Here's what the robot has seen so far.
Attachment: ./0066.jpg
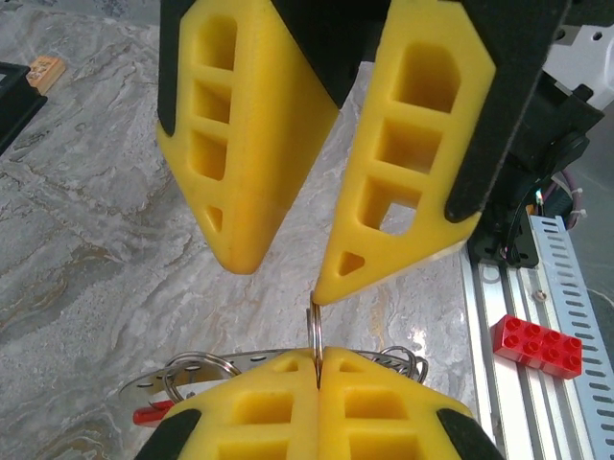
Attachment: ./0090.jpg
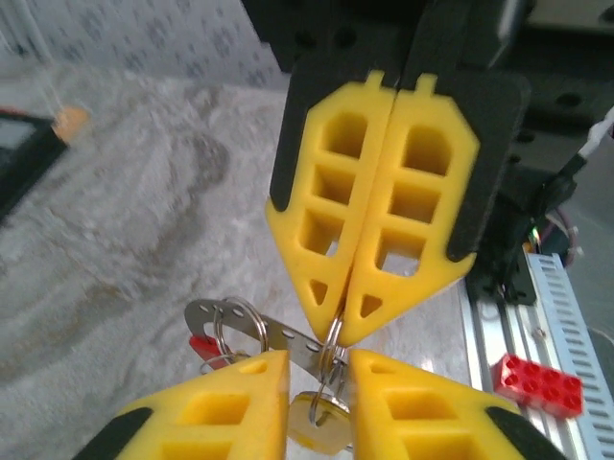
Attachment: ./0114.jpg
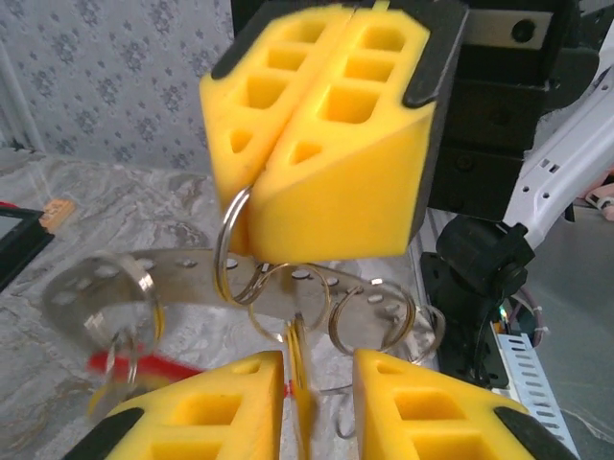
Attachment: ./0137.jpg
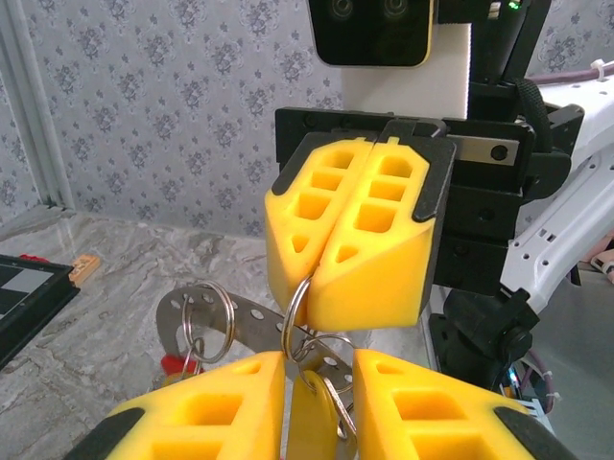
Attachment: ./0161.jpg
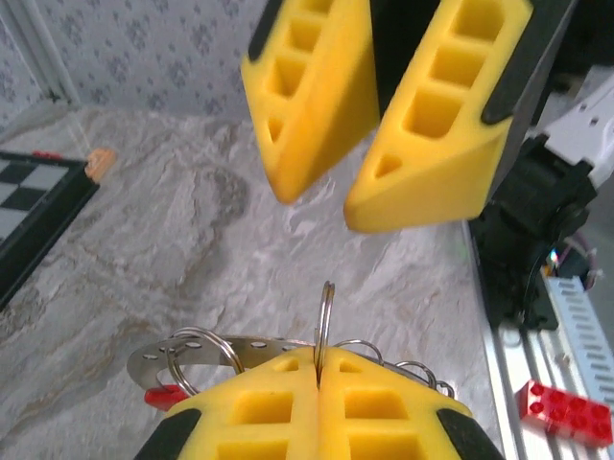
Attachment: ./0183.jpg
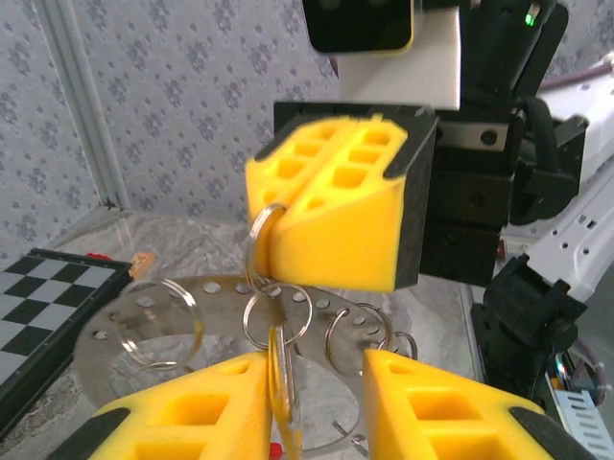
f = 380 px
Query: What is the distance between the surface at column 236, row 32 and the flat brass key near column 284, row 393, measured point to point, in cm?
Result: Approximately 66.7 cm.
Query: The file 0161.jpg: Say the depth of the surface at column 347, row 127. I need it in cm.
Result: Approximately 11.9 cm.
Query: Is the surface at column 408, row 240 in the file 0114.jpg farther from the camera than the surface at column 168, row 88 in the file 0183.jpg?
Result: No.
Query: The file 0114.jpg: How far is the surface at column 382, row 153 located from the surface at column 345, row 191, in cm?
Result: Approximately 0.9 cm.
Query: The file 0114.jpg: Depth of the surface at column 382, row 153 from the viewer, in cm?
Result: Approximately 6.7 cm.
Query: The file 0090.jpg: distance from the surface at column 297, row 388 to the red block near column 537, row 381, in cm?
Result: Approximately 20.7 cm.
